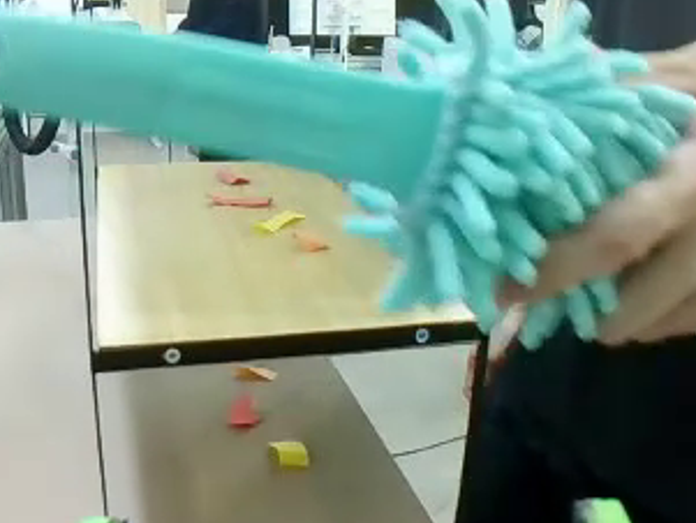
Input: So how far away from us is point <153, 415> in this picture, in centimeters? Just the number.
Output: 64.3
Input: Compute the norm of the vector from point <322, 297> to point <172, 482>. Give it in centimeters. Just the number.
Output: 19.8
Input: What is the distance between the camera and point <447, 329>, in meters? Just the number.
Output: 0.433
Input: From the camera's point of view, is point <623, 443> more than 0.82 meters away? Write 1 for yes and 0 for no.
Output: 0
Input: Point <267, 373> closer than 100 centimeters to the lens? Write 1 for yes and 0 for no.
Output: 1
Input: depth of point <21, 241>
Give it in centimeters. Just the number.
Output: 103.6
